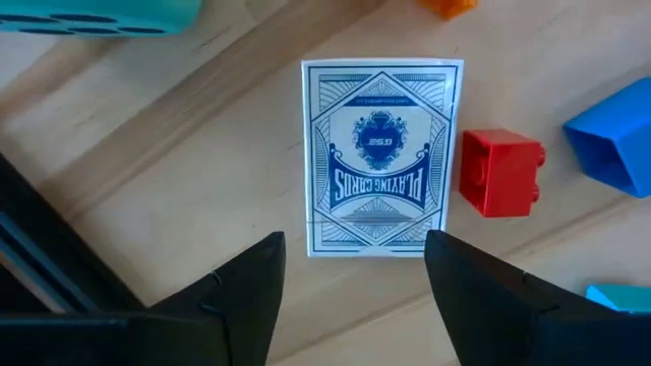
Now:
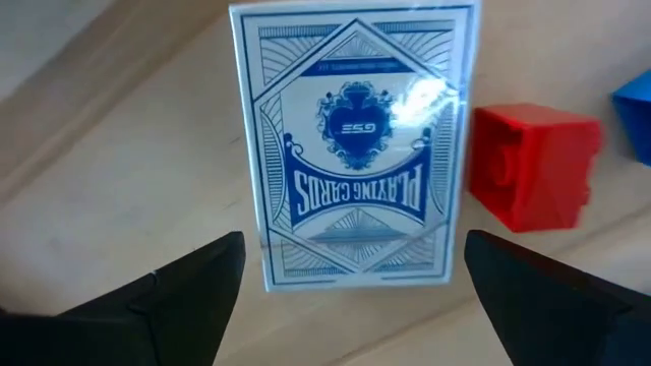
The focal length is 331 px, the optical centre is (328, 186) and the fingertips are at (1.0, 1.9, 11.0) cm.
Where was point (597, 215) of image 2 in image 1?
[552, 213]
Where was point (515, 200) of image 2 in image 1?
[485, 195]
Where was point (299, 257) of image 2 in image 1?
[333, 231]
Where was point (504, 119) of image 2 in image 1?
[479, 139]
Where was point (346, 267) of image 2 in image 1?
[366, 241]
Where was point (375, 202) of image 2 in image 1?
[390, 194]
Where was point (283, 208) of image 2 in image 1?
[325, 195]
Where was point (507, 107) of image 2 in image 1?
[482, 131]
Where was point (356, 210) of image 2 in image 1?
[376, 198]
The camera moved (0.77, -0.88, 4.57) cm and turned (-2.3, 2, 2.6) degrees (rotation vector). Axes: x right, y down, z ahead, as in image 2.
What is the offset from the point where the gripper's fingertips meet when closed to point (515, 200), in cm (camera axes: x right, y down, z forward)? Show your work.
Same point in image 1: (485, 195)
Lens distortion: small
Without the rotation = (485, 195) rotated by (2.3, -2, -2.6) degrees = (471, 175)
Disparity in x = 471 - 515 = -44 px
Pixels from centre = 471 - 328 = 143 px
Depth = (focal length * move right - pixels from centre * move ahead) / disparity = (331 * 0.77 - 143 * 4.57) / (-44) = (254.87 - 653.51) / (-44) = -398.64 / (-44) = 9.1 cm
Right of the camera = (x - centre x) * depth / focal length = (515 - 328) * 9.1 / 331 = 5.1 cm
Down from the camera = (y - centre y) * depth / focal length = (200 - 186) * 9.1 / 331 = 0.4 cm
From the fingertips = (right, down, depth) - fingertips = (5.1, 0.4, 9.1) - (1.0, 1.9, 11.0) = (4.1, -1.5, -1.9) cm
Between the fingers? no
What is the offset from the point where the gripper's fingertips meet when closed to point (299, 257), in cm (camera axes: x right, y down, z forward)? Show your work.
Same point in image 1: (333, 231)
Lens distortion: small
Without the rotation = (333, 231) rotated by (2.3, -2, -2.6) degrees = (323, 218)
Disparity in y = 218 - 257 = -39 px
Pixels from centre = 218 - 186 = 32 px
Depth = (focal length * move down - pixels from centre * move ahead) / disparity = (331 * (-0.88) - 32 * 4.57) / (-39) = (-291.28 - 146.24) / (-39) = -437.52 / (-39) = 11.2 cm
Right of the camera = (x - centre x) * depth / focal length = (299 - 328) * 11.2 / 331 = -1.0 cm
Down from the camera = (y - centre y) * depth / focal length = (257 - 186) * 11.2 / 331 = 2.4 cm
From the fingertips = (right, down, depth) - fingertips = (-1.0, 2.4, 11.2) - (1.0, 1.9, 11.0) = (-2.0, 0.5, 0.2) cm
Between the fingers? yes
